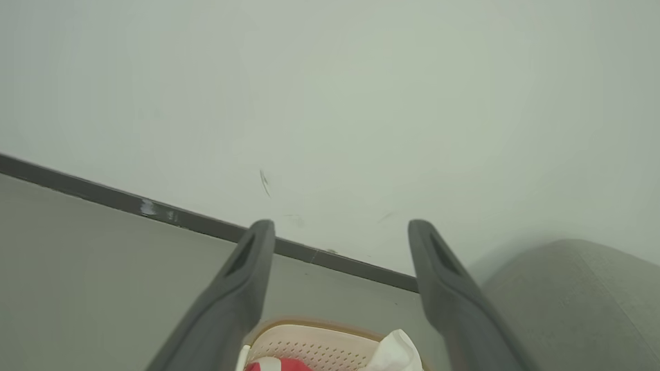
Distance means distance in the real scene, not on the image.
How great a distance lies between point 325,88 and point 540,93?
0.353 metres

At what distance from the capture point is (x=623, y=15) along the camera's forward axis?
1.505 ft

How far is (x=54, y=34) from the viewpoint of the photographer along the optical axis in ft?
1.681

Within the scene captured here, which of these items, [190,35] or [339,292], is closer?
[190,35]

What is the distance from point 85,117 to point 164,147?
0.443ft

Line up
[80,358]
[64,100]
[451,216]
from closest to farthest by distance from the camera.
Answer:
1. [80,358]
2. [64,100]
3. [451,216]

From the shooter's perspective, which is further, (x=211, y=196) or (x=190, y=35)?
(x=211, y=196)

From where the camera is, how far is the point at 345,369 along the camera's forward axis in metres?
0.522

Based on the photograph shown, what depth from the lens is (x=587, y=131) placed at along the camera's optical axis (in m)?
0.570

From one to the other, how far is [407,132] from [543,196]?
321 mm

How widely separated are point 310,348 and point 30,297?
415 mm

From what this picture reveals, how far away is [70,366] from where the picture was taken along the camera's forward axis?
0.458 meters

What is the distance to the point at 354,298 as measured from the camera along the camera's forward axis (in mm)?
742

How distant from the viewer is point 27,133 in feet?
2.010

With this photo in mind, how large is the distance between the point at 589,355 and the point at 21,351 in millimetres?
812

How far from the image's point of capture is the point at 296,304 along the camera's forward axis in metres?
0.671

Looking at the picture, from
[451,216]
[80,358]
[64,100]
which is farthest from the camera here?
[451,216]

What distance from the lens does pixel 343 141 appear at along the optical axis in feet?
1.982

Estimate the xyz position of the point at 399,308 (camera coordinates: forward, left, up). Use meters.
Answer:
(0.773, -0.160, -0.282)

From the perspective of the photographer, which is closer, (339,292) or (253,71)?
(253,71)

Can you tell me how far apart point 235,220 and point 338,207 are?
216 mm

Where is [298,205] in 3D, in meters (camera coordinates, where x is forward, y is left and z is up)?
(0.693, 0.064, -0.040)

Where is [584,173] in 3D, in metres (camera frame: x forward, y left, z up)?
(0.621, -0.488, 0.023)
